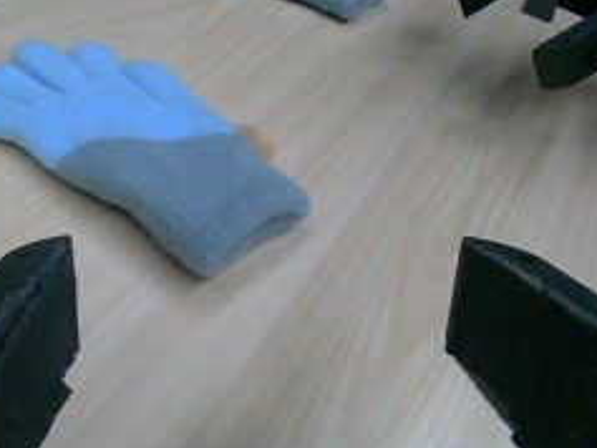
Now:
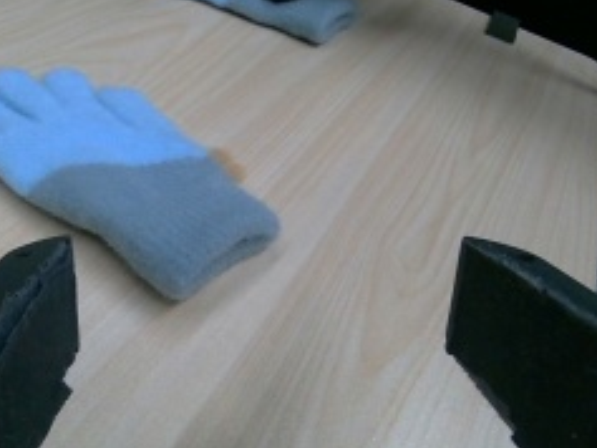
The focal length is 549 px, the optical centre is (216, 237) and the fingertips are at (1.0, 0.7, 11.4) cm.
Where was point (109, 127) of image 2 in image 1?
[137, 101]
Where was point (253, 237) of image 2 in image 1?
[282, 215]
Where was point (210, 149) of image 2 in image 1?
[238, 126]
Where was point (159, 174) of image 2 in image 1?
[188, 150]
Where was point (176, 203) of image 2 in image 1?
[205, 179]
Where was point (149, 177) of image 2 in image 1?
[178, 152]
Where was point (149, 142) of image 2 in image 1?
[177, 117]
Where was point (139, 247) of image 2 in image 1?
[168, 223]
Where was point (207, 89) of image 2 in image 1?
[235, 65]
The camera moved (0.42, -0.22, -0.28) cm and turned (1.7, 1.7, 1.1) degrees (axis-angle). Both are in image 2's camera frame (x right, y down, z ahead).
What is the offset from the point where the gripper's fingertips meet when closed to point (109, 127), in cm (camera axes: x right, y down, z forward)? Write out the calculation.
In image 1: (137, 101)
Lens distortion: small
Corrected for the turn = (137, 101) rotated by (-1.7, -1.7, -1.1) degrees = (118, 119)
Parallax in x = 118 − 109 = 9 px, too small to triangulate
Depth ≈ 21.7 cm
Right of the camera = (x − centre x) × depth ÷ focal length = (109 − 216) × 21.7 ÷ 549 = -4.2 cm
Down from the camera = (y − centre y) × depth ÷ focal length = (127 − 237) × 21.7 ÷ 549 = -4.3 cm
From the fingertips = (right, down, depth) − fingertips = (-4.2, -4.3, 21.7) − (1.0, 0.7, 11.4) = (-5.2, -5.0, 10.3) cm
Between the fingers? no
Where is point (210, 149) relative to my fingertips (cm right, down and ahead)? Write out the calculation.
In image 1: (238, 126)
Lens distortion: small
Corrected for the turn = (238, 126) rotated by (-1.7, -1.7, -1.1) degrees = (220, 143)
Parallax in x = 220 − 210 = 10 px
Pixels from centre = 220 − 216 = 4 px
Depth = (focal length × move right − pixels from centre × move ahead) ÷ parallax = (549 × 0.42 − 4 × (-0.28)) ÷ 10 = (230.58 − (-1.12)) ÷ 10 = 231.7 ÷ 10 = 23.2 cm
Right of the camera = (x − centre x) × depth ÷ focal length = (210 − 216) × 23.2 ÷ 549 = -0.3 cm
Down from the camera = (y − centre y) × depth ÷ focal length = (149 − 237) × 23.2 ÷ 549 = -3.7 cm
From the fingertips = (right, down, depth) − fingertips = (-0.3, -3.7, 23.2) − (1.0, 0.7, 11.4) = (-1.3, -4.4, 11.8) cm
Between the fingers? no
